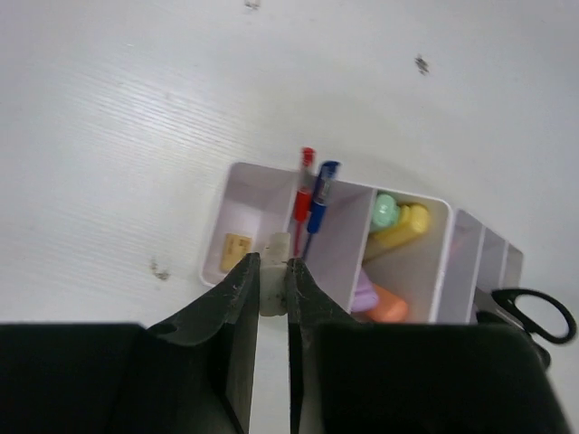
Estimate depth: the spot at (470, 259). approx. 270 millimeters
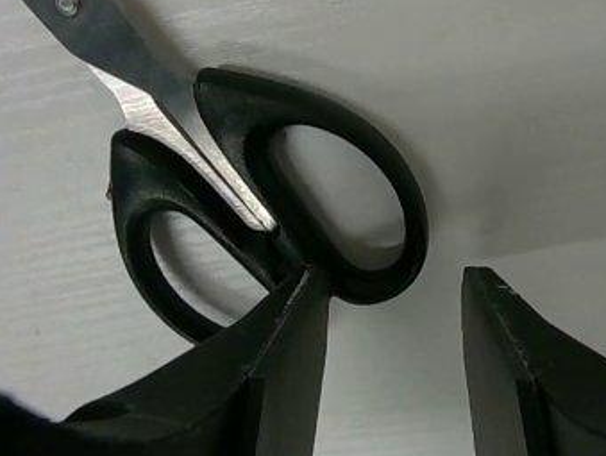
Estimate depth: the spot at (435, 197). approx. 147 millimeters
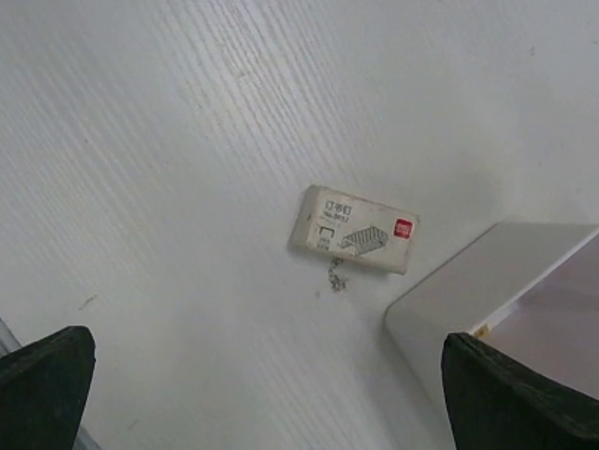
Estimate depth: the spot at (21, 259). approx. 243 millimeters
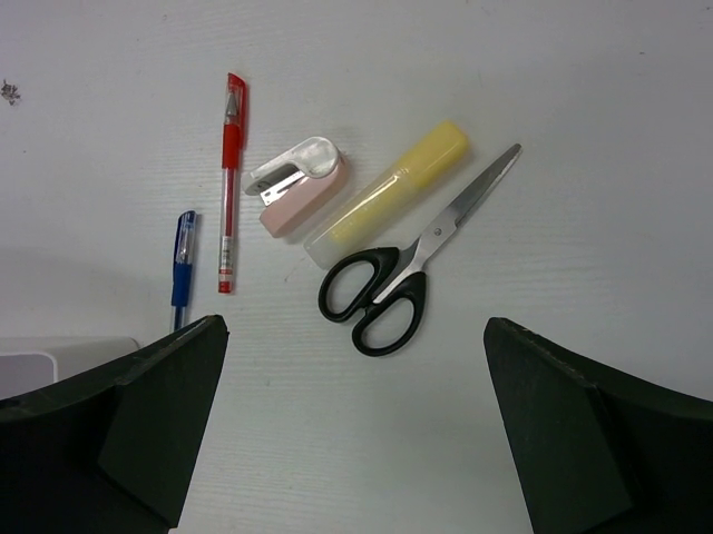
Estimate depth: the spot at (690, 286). approx. 241 millimeters
